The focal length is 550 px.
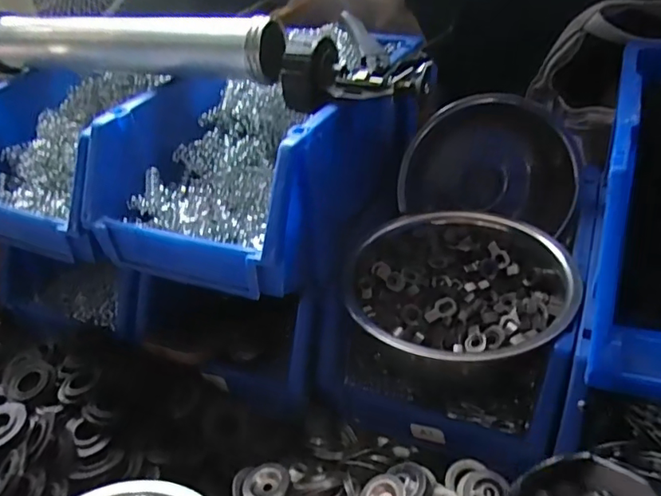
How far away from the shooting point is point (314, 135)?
42.4cm

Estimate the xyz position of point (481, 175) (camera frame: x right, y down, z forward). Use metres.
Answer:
(0.177, -0.086, 0.642)

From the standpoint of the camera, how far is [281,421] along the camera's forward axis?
519 millimetres

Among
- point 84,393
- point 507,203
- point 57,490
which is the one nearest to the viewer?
point 57,490

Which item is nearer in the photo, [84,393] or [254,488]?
[254,488]

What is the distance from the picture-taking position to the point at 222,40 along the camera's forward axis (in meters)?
0.477

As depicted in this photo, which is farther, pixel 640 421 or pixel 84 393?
pixel 84 393

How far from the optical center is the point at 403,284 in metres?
0.507

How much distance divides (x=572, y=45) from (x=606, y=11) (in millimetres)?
44

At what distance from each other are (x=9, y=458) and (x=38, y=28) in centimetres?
45.6

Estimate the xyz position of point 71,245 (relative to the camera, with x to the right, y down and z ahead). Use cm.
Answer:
(-24.3, -0.3, 51.2)

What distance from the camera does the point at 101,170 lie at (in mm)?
481

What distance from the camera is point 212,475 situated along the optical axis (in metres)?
0.488

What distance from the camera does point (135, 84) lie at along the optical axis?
56.9cm

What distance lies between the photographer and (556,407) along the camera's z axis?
41.6 cm

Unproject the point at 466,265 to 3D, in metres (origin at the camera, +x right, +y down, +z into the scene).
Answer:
(0.134, 0.017, 0.537)

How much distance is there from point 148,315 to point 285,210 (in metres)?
0.234

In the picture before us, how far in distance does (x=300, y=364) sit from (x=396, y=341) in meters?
0.097

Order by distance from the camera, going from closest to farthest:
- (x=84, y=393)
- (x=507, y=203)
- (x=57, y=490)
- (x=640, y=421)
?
1. (x=640, y=421)
2. (x=57, y=490)
3. (x=84, y=393)
4. (x=507, y=203)

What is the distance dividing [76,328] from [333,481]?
0.339 m

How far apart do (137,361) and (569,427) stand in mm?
391

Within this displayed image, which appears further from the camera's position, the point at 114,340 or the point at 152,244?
the point at 114,340

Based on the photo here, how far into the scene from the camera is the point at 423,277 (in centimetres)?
52.4
